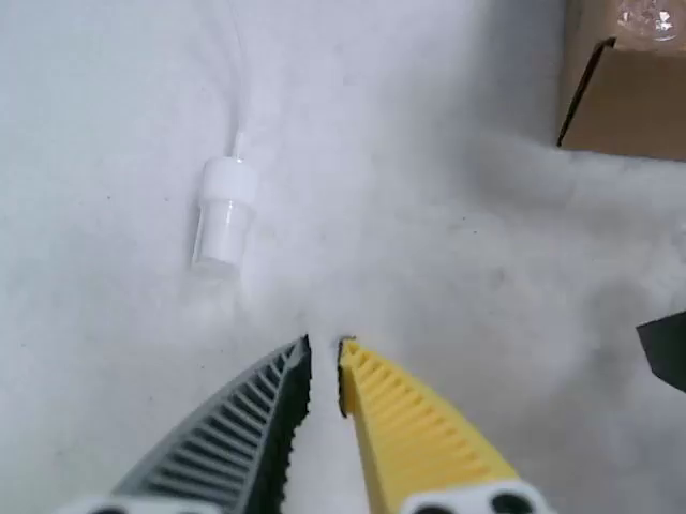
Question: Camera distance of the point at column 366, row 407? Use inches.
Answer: The point at column 366, row 407 sits about 4.1in away.

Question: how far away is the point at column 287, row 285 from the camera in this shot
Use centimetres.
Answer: Looks like 18.5cm.

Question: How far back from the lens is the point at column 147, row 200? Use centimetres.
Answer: Roughly 21.2cm.

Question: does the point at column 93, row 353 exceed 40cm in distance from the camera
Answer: No

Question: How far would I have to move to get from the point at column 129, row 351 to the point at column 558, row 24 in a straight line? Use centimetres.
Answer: Roughly 22.6cm in a straight line.

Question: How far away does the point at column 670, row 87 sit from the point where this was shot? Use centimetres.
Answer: 15.4cm, roughly.

